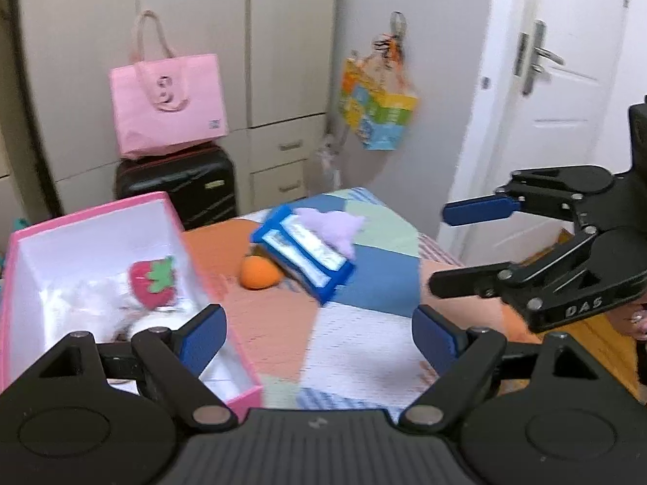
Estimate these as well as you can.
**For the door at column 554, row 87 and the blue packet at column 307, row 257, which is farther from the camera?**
door

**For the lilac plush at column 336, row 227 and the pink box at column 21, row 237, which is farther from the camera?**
lilac plush

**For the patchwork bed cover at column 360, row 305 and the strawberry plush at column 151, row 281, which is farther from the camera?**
patchwork bed cover

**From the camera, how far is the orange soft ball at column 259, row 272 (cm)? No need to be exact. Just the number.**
43

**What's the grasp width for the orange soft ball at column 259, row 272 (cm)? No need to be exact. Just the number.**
6

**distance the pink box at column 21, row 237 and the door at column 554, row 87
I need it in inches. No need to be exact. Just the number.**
52

